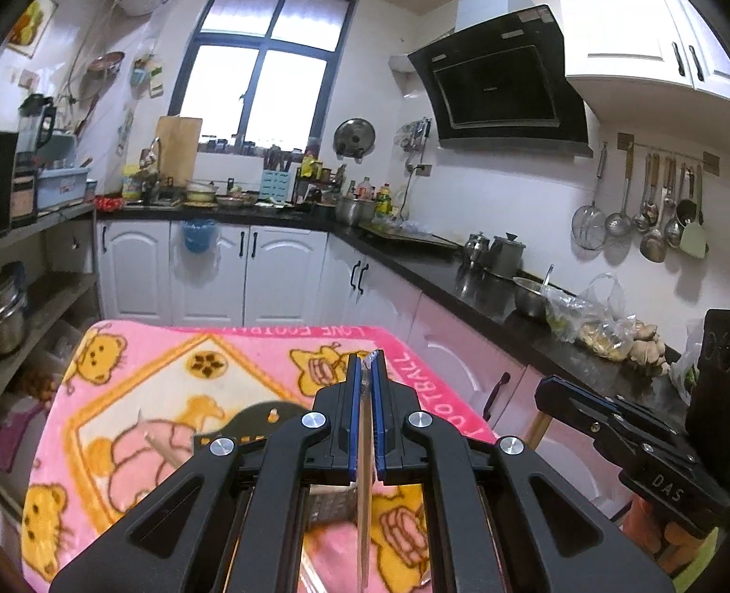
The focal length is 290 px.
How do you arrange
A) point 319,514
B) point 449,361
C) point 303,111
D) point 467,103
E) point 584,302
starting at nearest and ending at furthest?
point 319,514, point 584,302, point 449,361, point 467,103, point 303,111

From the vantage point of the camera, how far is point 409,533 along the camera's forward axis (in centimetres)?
28.0

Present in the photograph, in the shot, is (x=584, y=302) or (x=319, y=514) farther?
(x=584, y=302)

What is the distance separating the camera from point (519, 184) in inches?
43.05

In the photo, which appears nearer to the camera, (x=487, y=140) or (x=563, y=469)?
(x=563, y=469)

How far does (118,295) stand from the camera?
1125mm

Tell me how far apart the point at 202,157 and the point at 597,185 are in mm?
2101

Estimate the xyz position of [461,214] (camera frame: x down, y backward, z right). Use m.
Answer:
(-0.424, -1.416, 0.500)

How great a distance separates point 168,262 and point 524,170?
1719mm

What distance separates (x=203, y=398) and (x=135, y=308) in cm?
122.4

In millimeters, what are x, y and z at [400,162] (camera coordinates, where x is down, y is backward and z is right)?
(-934, -1886, 253)

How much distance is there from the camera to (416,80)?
67.95 inches

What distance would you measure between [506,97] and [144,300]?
1.965m

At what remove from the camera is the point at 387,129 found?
191.4 cm

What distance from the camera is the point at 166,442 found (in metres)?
0.313

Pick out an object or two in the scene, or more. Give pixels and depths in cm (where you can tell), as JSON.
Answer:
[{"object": "black counter", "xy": [461, 278]}, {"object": "pink bear blanket", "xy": [139, 382], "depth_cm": 39.7}, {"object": "dark mesh utensil holder", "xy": [252, 422]}, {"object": "wooden chopstick", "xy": [364, 505]}]

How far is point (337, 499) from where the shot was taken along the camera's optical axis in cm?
25.3

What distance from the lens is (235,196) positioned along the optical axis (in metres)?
1.522
